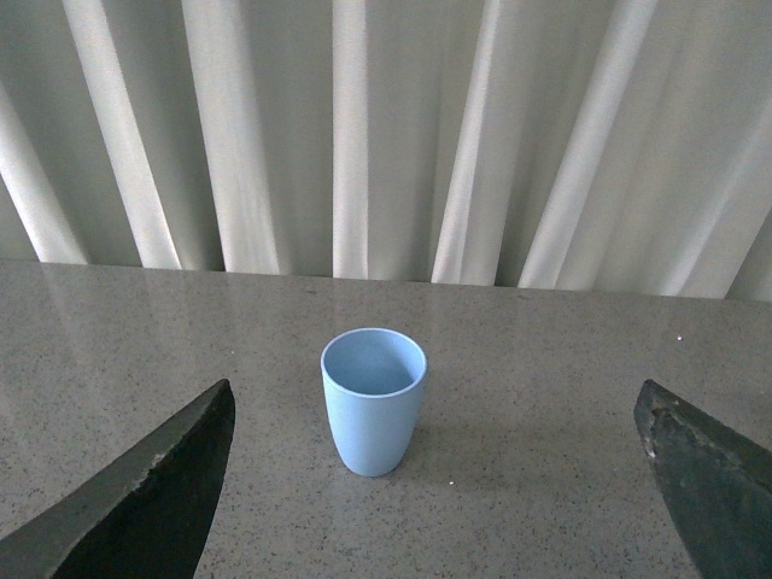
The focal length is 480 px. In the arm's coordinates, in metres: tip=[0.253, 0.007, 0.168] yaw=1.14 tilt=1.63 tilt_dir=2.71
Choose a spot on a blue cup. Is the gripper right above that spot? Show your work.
Blue cup: at (374, 398)
Going straight down, the gripper lands: below the picture
Offset right in the picture ≈ -0.012 m
Offset up in the picture ≈ 0.180 m
Picture right, in the arm's axes = (cos(yaw), sin(yaw)) = (cos(1.14), sin(1.14)) = (0.418, 0.909)
Picture up, in the arm's axes = (-sin(yaw), cos(yaw)) = (-0.909, 0.418)
Move = offset right × picture right + offset up × picture up = -0.012 × (0.418, 0.909) + 0.180 × (-0.909, 0.418) = (-0.169, 0.064) m
New position = tip + move = (0.253, 0.007) + (-0.169, 0.064) = (0.084, 0.071) m
Length of the move = √((-0.169)² + 0.064²) = 0.181 m
Lined up (within 0.02 m)? 0.181 ≥ 0.02, so no
